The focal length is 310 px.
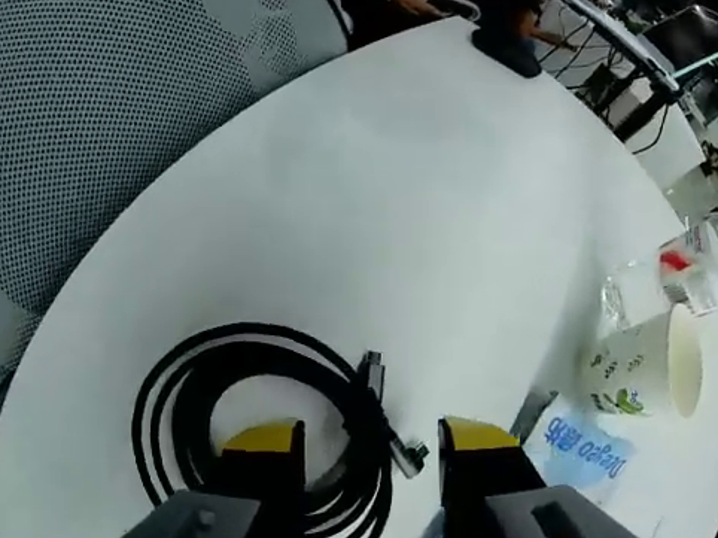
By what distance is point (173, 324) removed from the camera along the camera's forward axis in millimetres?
138

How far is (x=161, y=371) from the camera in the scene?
123 mm

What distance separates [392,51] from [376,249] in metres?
0.226

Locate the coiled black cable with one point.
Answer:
[194,401]

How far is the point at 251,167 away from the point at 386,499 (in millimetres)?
193

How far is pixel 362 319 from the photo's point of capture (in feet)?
0.518

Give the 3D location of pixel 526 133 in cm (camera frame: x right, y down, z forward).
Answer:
(15.9, -13.4, 25.3)

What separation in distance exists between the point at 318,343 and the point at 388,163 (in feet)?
0.418

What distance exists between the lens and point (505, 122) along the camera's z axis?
9.88 inches

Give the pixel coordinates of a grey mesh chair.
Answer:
(52, 115)

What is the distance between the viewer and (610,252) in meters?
0.223

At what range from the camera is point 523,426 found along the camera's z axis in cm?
14.8

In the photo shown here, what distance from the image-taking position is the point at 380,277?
0.551 ft

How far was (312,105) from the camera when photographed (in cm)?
20.8

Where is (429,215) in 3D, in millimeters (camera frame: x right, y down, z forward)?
(44, -34, 190)

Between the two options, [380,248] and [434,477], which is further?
[380,248]

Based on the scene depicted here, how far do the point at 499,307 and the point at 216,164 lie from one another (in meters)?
0.195

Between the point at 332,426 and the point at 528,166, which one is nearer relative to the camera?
the point at 332,426

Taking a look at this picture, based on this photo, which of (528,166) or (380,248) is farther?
(528,166)
